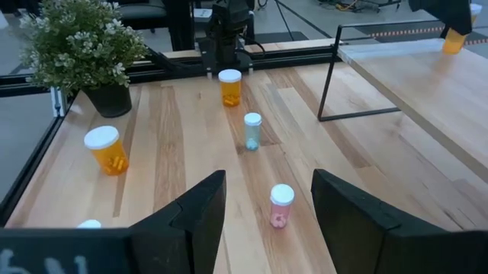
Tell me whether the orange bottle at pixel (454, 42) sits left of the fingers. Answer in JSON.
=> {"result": false}
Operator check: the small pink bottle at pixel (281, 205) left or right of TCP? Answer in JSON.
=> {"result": "right"}
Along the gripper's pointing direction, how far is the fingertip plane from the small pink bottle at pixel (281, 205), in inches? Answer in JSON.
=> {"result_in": 5.4}
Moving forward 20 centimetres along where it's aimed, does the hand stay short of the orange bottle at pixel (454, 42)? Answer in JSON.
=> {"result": true}
